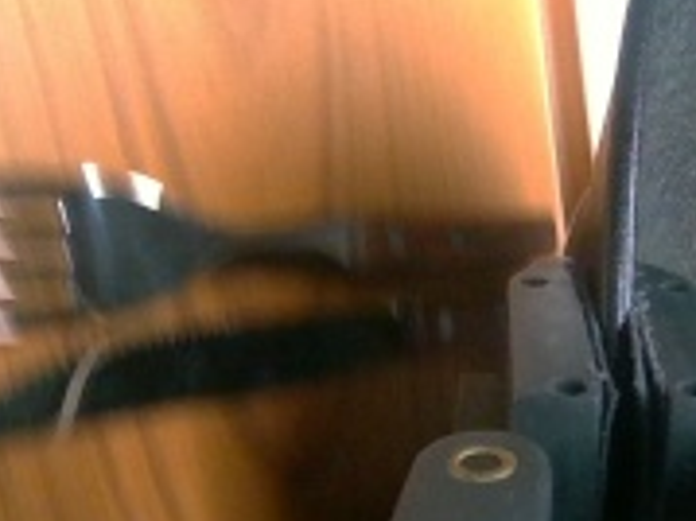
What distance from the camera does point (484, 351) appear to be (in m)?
0.244

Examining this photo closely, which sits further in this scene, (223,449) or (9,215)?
(223,449)

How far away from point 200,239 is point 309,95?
0.153ft

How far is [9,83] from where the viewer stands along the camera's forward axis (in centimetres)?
14.5

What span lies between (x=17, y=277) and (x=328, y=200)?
7.4 cm

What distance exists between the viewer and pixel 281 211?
18.7 cm

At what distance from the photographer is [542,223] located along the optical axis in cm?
27.8

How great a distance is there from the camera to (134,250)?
159mm

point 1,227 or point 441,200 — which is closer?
point 1,227

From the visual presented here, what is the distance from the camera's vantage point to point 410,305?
0.219 m

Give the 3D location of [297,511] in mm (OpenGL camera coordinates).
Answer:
(-10, -54, -183)

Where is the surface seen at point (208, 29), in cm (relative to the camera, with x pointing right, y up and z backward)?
(-2.6, 4.5, -17.7)

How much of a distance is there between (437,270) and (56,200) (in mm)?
107

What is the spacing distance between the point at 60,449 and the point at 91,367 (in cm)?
1.4

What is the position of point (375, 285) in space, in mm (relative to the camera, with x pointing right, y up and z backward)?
(7, -6, -209)

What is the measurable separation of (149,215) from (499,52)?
0.472ft

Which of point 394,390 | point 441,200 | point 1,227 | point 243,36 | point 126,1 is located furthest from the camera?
point 441,200

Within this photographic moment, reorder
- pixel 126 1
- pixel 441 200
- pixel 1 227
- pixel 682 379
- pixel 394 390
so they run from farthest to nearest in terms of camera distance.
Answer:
pixel 441 200, pixel 394 390, pixel 126 1, pixel 1 227, pixel 682 379

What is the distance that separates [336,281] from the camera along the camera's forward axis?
19.9cm

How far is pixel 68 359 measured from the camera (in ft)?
0.486

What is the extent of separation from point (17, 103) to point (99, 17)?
23 mm

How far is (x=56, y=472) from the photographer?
145 mm
